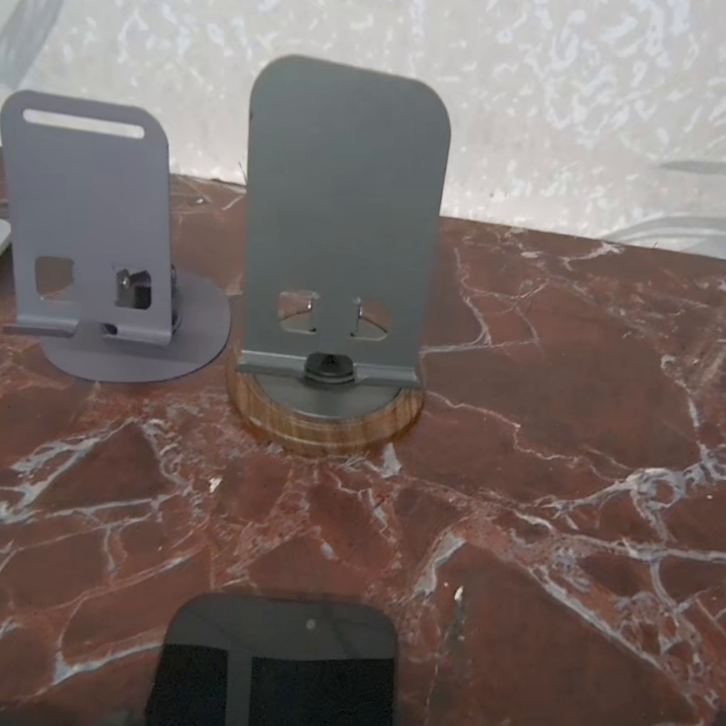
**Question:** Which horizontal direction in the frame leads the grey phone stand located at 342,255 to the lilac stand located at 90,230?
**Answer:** Left

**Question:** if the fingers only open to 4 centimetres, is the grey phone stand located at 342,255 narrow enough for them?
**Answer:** No

